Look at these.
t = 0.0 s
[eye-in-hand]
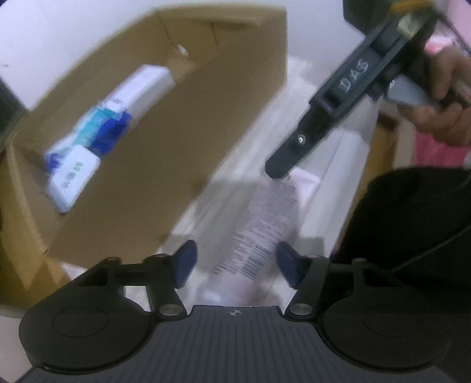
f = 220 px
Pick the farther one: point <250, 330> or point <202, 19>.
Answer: Point <202, 19>
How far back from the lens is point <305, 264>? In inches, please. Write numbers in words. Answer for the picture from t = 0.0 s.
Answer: Four inches
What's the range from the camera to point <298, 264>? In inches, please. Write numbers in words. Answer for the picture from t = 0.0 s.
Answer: Four inches
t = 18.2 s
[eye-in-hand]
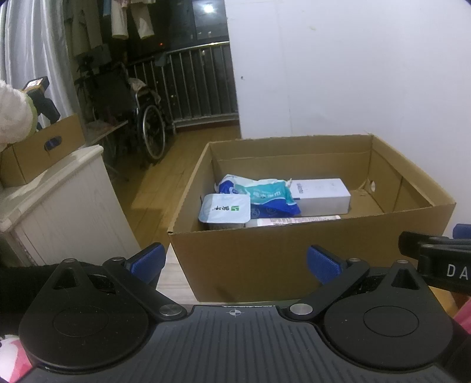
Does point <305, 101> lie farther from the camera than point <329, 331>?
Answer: Yes
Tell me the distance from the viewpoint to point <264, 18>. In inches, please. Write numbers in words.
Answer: Thirty-three inches
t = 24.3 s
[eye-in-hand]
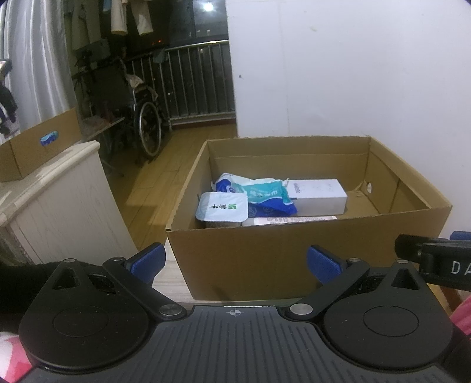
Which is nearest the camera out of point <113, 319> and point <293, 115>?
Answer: Point <113, 319>
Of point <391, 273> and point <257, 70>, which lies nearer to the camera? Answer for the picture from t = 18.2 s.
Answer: Point <391, 273>
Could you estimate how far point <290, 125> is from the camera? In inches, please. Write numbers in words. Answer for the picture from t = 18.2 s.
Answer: Forty-six inches
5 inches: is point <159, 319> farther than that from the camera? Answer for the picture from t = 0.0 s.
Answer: No
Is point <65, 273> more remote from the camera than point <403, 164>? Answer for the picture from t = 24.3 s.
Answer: No
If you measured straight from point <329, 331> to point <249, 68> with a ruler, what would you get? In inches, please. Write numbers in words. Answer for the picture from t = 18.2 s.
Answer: Forty-nine inches
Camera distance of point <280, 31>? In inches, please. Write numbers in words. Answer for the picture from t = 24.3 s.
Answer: Thirty-four inches
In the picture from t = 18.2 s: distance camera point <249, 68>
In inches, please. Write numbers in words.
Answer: Forty-one inches
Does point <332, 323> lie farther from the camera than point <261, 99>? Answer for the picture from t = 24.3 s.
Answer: No
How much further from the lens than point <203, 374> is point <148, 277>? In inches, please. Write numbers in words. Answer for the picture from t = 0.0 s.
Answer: Two inches
